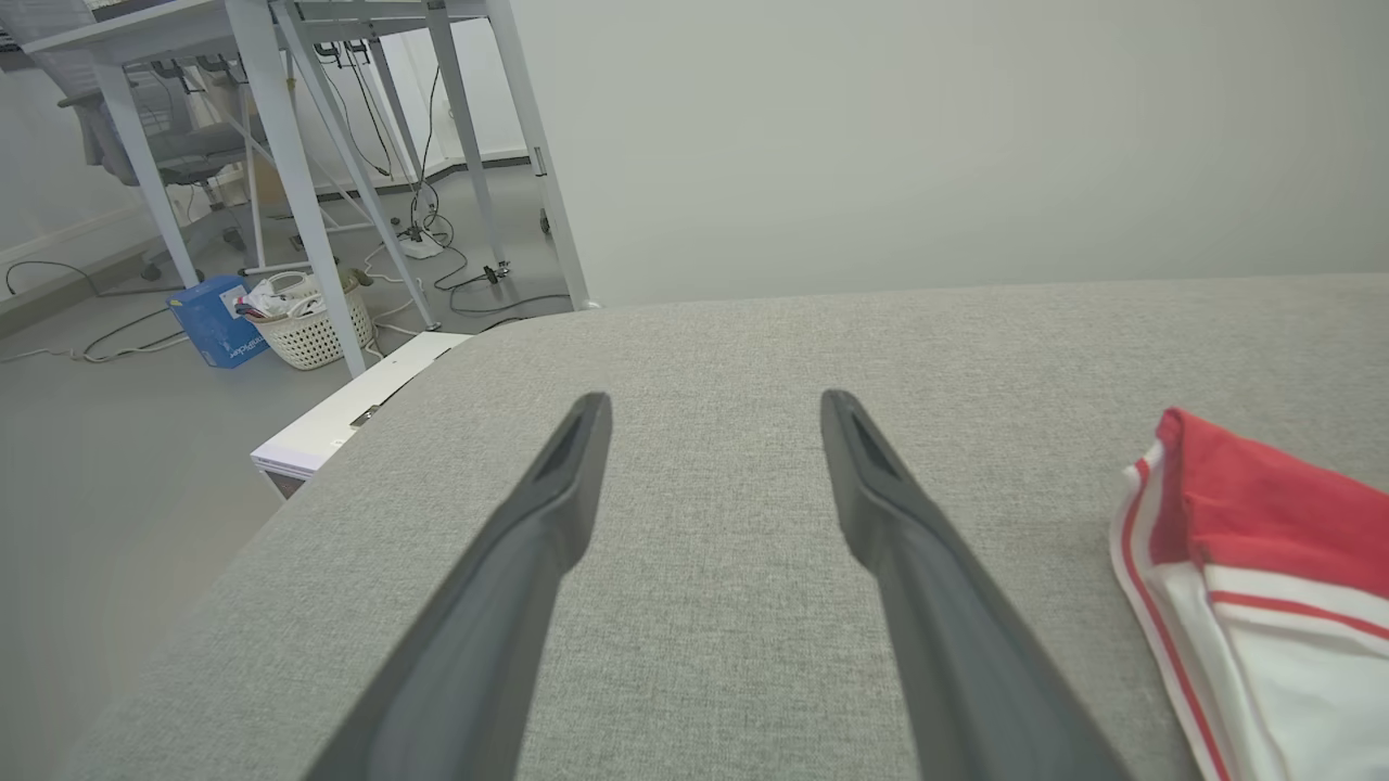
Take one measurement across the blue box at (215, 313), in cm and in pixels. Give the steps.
Physical size: about 21.9 cm
Endpoints: (201, 283), (239, 363)
Size in pixels = sqrt((239 - 201)^2 + (363 - 283)^2) = 89 px
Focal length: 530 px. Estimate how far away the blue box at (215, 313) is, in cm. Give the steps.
Distance = focal length * physical size / size in pixels = 530 * 21.9 / 89 = 130.4 cm
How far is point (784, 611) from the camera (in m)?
0.20
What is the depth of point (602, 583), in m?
0.23
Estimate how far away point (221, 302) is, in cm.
130.7
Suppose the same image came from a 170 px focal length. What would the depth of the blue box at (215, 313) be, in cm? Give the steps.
Distance = focal length * physical size / size in pixels = 170 * 21.9 / 89 = 41.8 cm
